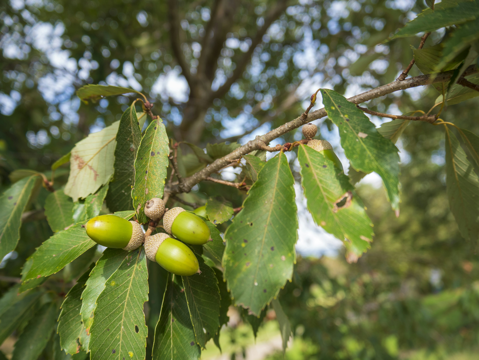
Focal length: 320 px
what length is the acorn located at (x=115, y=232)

26 mm

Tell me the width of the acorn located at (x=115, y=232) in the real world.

13 mm

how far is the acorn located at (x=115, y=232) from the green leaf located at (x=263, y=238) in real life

62 mm

